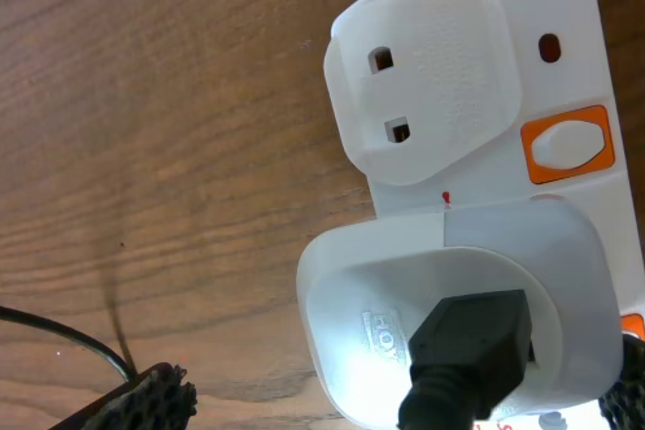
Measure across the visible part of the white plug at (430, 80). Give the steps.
Actual span: about 4.6 cm
Endpoints: (334, 105), (514, 60)
Apparent span = sqrt((514 - 334)^2 + (105 - 60)^2) = 186 px
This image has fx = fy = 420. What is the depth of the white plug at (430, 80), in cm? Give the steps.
Depth = focal length * actual span / apparent span = 420 * 4.6 / 186 = 10.4 cm
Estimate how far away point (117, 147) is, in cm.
17.9
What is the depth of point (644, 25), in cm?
11.3
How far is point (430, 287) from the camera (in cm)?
8.4
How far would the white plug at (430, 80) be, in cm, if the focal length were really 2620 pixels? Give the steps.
Depth = focal length * actual span / apparent span = 2620 * 4.6 / 186 = 64.8 cm
